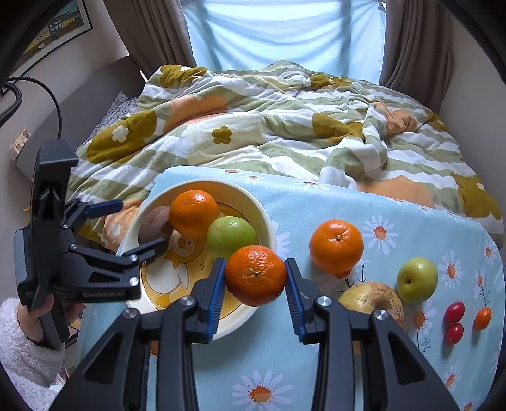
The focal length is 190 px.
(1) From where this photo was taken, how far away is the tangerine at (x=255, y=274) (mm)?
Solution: Approx. 96 millimetres
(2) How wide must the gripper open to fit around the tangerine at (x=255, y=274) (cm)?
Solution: Approx. 3.5 centimetres
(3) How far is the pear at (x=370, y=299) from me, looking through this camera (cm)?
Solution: Approx. 13.1 centimetres
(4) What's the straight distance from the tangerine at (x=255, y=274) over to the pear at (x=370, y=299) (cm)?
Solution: Approx. 11.1 centimetres
